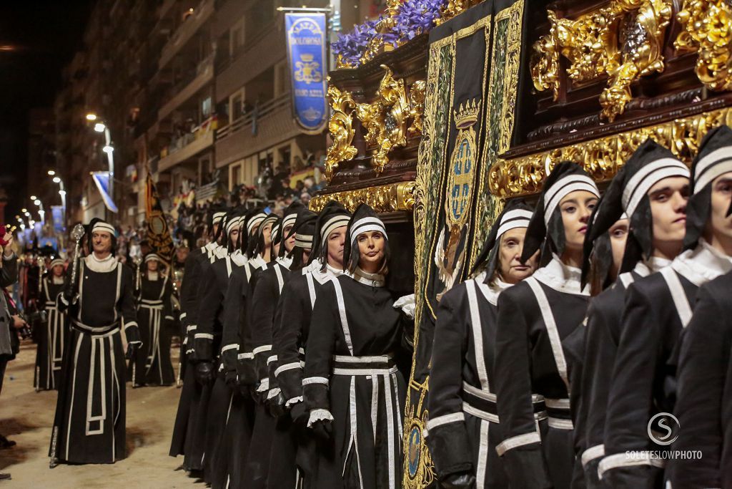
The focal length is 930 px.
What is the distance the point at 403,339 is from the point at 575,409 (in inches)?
106

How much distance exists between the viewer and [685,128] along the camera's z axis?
348 centimetres

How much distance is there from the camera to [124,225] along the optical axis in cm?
5878

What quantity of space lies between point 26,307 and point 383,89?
55.1ft

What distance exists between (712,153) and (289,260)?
4.67 meters

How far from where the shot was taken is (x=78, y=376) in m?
9.16

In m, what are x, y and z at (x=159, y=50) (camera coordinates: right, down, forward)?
(-11.01, -10.34, 49.56)

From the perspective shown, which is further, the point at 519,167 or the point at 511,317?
the point at 519,167

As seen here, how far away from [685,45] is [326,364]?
2.82m

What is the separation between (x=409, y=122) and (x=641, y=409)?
4.13 m

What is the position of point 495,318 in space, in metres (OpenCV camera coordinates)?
(0.55, 0.32, 3.98)

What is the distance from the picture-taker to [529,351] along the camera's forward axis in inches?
140

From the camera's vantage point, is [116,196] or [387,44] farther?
[116,196]

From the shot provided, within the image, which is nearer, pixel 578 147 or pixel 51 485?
pixel 578 147

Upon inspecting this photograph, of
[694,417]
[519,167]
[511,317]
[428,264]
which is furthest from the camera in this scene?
[428,264]

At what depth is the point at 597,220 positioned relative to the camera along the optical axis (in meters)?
3.09

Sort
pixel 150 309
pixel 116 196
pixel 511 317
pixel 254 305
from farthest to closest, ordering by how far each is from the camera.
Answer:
pixel 116 196 > pixel 150 309 > pixel 254 305 > pixel 511 317

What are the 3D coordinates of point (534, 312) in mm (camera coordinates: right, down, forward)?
(639, 258, 3523)

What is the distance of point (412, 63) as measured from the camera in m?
6.48

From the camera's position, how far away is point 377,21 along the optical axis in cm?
727

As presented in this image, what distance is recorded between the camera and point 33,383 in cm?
1500

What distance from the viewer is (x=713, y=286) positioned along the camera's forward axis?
2.52 metres

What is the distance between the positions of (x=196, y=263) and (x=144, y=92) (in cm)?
4523
